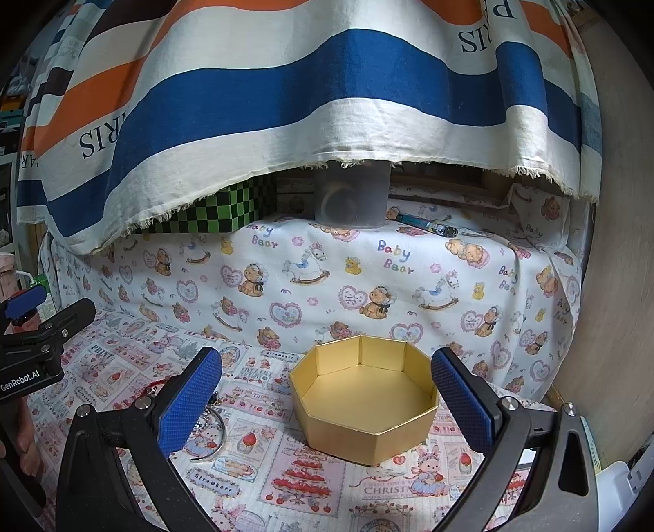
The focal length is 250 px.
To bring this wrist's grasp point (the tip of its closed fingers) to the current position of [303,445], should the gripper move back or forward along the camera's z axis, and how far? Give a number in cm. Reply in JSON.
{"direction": "forward", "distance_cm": 3.1}

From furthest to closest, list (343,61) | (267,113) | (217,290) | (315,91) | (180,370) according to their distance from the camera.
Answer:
(217,290), (180,370), (267,113), (315,91), (343,61)

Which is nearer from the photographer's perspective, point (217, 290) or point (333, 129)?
point (333, 129)

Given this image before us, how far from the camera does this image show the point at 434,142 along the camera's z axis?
0.604 feet

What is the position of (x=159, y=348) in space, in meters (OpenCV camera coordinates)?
(-0.208, 0.090, 0.251)

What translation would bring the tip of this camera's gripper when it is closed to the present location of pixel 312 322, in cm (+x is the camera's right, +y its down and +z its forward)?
(-1.7, 1.3, 13.3)

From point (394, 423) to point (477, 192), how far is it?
0.317 metres

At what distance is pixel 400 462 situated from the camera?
0.140 meters

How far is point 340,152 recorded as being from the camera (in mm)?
157

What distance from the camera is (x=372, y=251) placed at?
0.727 feet

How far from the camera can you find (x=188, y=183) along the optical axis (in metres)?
0.162

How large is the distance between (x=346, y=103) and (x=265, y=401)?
0.820 feet

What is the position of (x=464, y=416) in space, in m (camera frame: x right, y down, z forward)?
(0.048, 0.049, 0.068)

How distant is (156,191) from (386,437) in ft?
0.775

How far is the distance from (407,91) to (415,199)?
17.6 centimetres

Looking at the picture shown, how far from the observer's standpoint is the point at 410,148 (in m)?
0.171

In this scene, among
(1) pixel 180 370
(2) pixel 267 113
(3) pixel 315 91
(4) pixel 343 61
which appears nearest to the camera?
(4) pixel 343 61

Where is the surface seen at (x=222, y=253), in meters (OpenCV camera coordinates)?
(-0.110, -0.024, 0.247)

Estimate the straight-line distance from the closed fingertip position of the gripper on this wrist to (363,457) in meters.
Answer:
0.092

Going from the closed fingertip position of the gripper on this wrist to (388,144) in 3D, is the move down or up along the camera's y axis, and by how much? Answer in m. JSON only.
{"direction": "up", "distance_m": 0.130}

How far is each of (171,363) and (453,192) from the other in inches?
16.35

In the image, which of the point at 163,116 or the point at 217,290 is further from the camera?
the point at 217,290

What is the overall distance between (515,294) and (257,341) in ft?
0.964

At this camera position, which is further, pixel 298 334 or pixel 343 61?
pixel 298 334

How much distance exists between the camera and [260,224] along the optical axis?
0.805 feet

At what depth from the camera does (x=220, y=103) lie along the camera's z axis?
156mm

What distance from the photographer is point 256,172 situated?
208 mm
